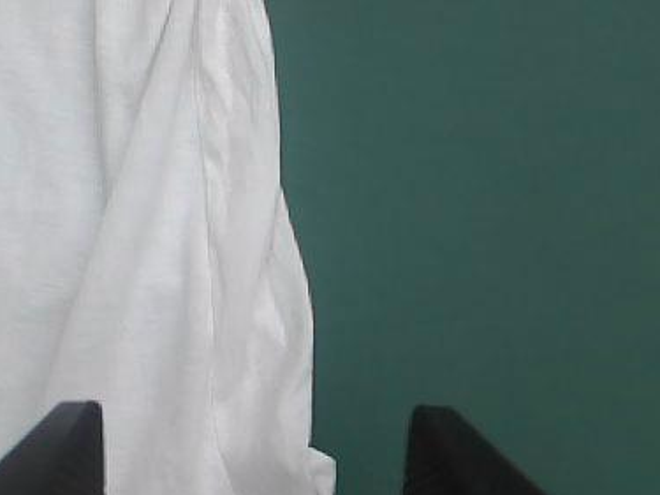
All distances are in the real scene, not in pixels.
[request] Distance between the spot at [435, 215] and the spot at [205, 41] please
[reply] About 120 mm apart.
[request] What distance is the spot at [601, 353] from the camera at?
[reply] 352 mm or so.
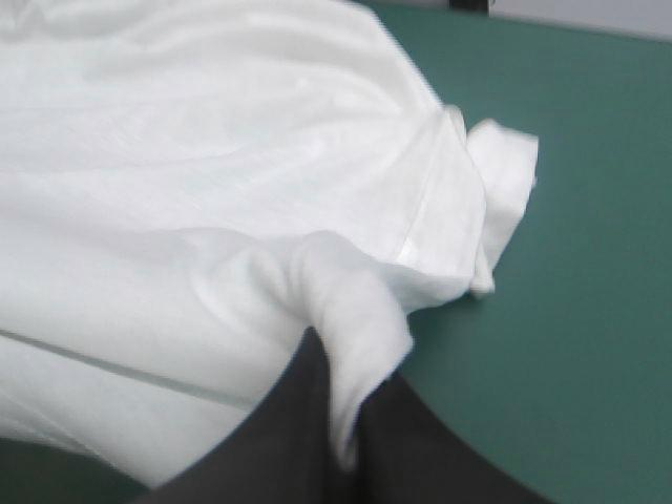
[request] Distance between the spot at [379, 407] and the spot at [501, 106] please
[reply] About 301 mm apart.
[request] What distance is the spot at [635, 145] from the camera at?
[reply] 323 mm or so.
